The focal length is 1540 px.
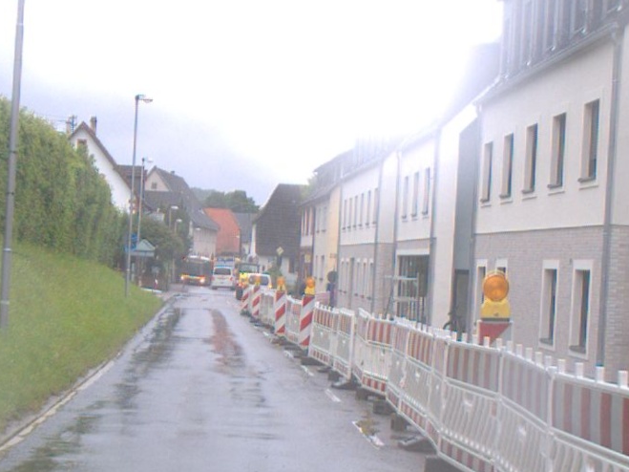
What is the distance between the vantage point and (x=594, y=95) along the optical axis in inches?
1095

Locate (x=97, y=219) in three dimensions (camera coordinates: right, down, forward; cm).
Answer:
(-1090, -82, 7704)

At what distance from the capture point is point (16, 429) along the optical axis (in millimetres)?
14666

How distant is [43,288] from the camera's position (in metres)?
32.0

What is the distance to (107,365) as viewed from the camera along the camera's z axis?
89.9ft

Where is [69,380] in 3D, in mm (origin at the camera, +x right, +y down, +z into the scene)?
(-3369, 1896, 20930)

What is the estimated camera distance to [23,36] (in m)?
21.3

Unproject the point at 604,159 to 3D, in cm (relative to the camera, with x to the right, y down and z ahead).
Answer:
(491, -124, 2689)

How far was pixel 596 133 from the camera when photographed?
28411 mm

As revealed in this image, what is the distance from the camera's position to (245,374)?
6994cm

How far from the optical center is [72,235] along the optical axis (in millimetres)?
64861

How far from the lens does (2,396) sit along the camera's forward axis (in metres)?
15.6

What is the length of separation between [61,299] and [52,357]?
12031 mm
